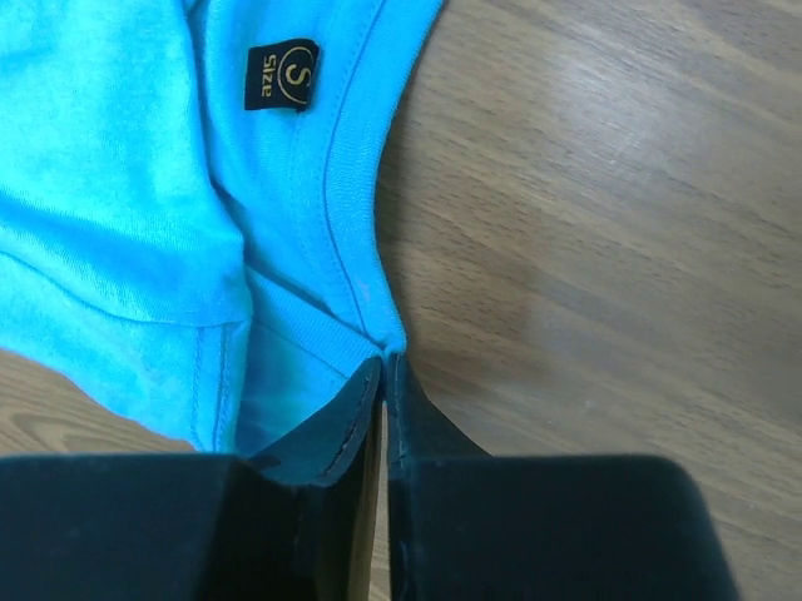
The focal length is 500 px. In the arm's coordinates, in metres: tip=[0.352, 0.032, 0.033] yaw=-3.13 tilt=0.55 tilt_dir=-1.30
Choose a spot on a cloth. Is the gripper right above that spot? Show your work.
Cloth: at (191, 268)
Where the gripper would land: (388, 363)
Error right in the image ≈ -0.055 m
Error up in the image ≈ 0.032 m
Image right, in the arm's axes = (cos(yaw), sin(yaw)) = (cos(-3.13), sin(-3.13)) = (-1.000, -0.012)
Image up, in the arm's axes = (-sin(yaw), cos(yaw)) = (0.012, -1.000)
Move = error right × image right + error up × image up = -0.055 × (-1.000, -0.012) + 0.032 × (0.012, -1.000) = (0.055, -0.031) m
Target = tip + move = (0.352, 0.032) + (0.055, -0.031) = (0.407, 0.001) m
Distance to move = √(0.055² + (-0.031)²) = 0.063 m
Lined up (within 0.02 m)? 0.063 ≥ 0.02, so no
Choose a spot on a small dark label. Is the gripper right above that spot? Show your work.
Small dark label: at (280, 74)
Where the gripper would land: (388, 363)
Error right in the image ≈ -0.023 m
Error up in the image ≈ 0.081 m
Image right, in the arm's axes = (cos(yaw), sin(yaw)) = (cos(-3.13), sin(-3.13)) = (-1.000, -0.012)
Image up, in the arm's axes = (-sin(yaw), cos(yaw)) = (0.012, -1.000)
Move = error right × image right + error up × image up = -0.023 × (-1.000, -0.012) + 0.081 × (0.012, -1.000) = (0.024, -0.081) m
Target = tip + move = (0.352, 0.032) + (0.024, -0.081) = (0.376, -0.049) m
Distance to move = √(0.024² + (-0.081)²) = 0.084 m
Lined up (within 0.02 m)? 0.084 ≥ 0.02, so no
